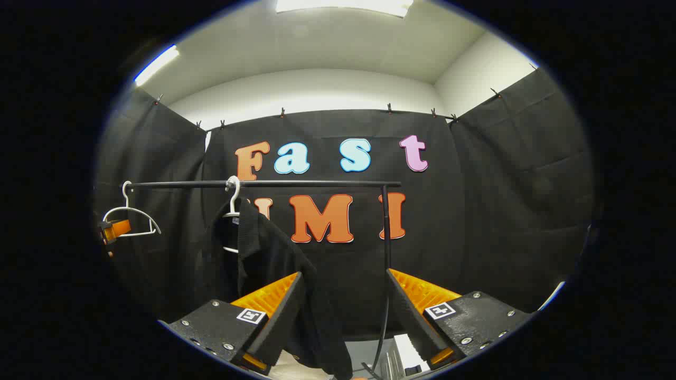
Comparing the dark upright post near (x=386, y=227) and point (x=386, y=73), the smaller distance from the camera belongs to the dark upright post near (x=386, y=227).
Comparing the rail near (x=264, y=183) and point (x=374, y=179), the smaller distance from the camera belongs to the rail near (x=264, y=183).
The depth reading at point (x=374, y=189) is 40.9 inches.
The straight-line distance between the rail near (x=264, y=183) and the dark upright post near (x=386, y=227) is 14.7 inches.
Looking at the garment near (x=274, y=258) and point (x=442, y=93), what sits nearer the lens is the garment near (x=274, y=258).
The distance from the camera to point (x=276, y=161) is 42.6 inches.
